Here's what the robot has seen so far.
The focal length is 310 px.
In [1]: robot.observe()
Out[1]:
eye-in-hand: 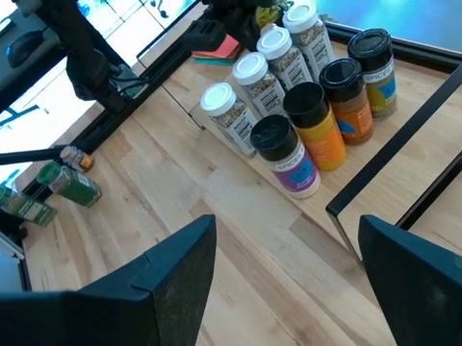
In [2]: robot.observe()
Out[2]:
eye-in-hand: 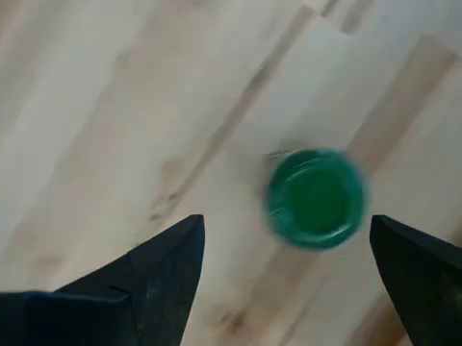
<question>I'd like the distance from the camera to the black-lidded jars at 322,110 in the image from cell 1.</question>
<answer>About 305 mm from the camera.</answer>
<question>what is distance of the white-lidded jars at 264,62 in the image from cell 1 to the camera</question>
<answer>That's 381 mm.</answer>
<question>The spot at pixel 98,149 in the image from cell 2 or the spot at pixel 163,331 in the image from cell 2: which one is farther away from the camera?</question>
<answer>The spot at pixel 98,149 in the image from cell 2, it's more distant.</answer>
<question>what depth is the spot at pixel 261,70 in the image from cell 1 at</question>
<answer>380 mm, roughly.</answer>
